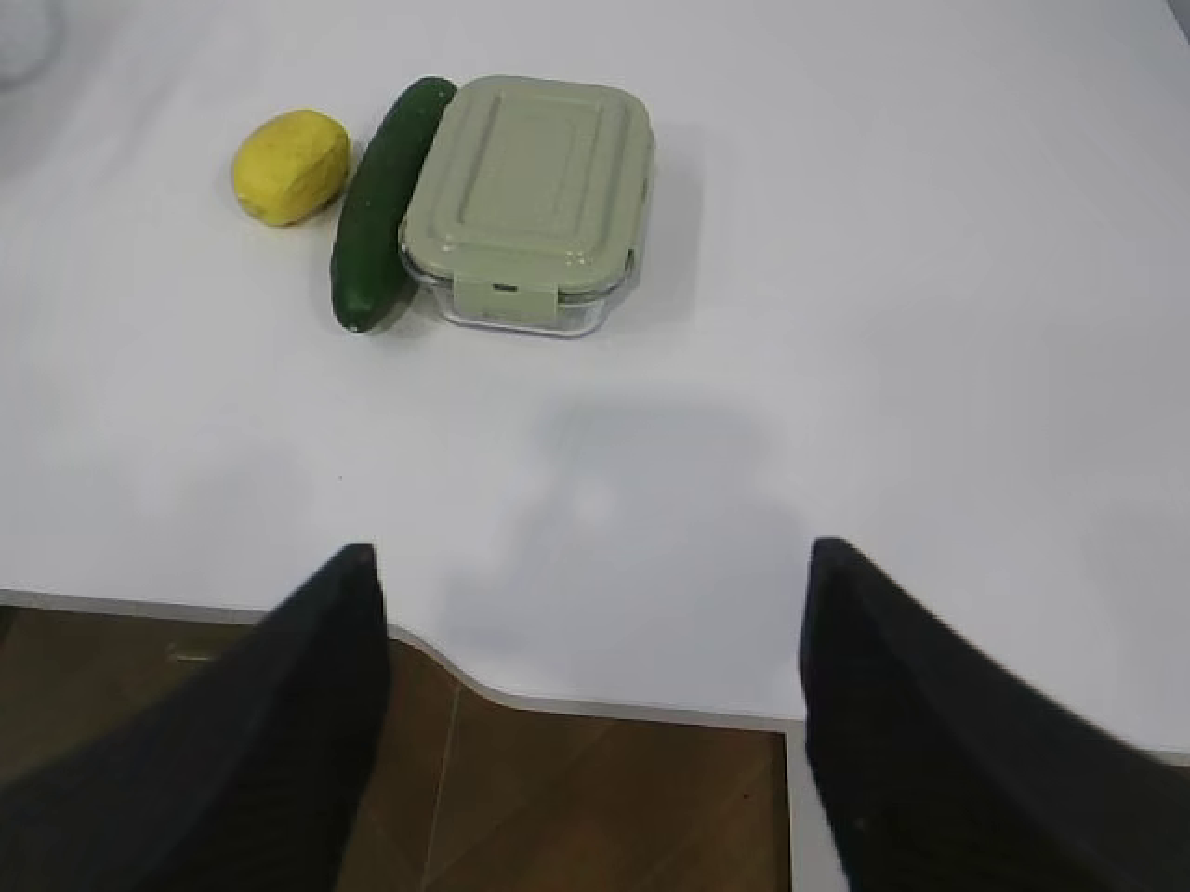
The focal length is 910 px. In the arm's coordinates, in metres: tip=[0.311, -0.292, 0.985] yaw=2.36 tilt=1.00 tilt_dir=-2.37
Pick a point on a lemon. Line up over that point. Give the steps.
Lemon: at (290, 166)
Going straight down, the gripper lands at: (567, 848)
Gap right in the image ≈ -0.137 m
Gap up in the image ≈ 0.307 m
Image right, in the arm's axes = (cos(yaw), sin(yaw)) = (cos(2.36), sin(2.36)) = (-0.710, 0.704)
Image up, in the arm's axes = (-sin(yaw), cos(yaw)) = (-0.704, -0.710)
Move = gap right · image right + gap up · image up = -0.137 · (-0.710, 0.704) + 0.307 · (-0.704, -0.710) = (-0.119, -0.314) m
Target = tip + move = (0.311, -0.292) + (-0.119, -0.314) = (0.192, -0.606) m
Length of the move = √((-0.119)² + (-0.314)²) = 0.336 m
Already lined up (within 0.02 m)? 0.336 ≥ 0.02, so no
